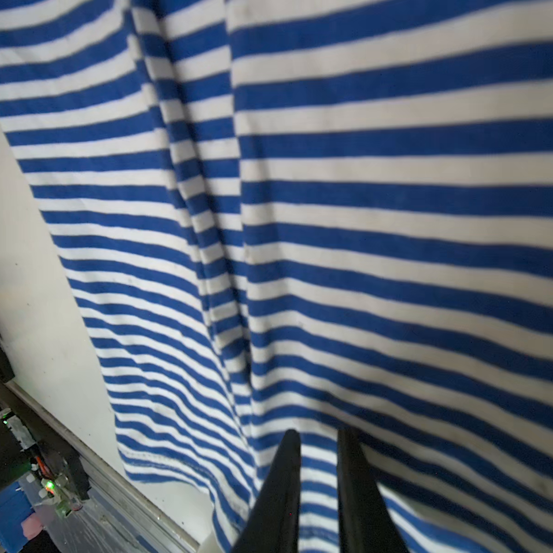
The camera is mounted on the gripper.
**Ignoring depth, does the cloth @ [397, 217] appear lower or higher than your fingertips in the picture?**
higher

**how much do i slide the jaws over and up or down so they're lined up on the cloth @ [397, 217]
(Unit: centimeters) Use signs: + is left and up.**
(-2, 7)

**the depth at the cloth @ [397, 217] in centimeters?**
7

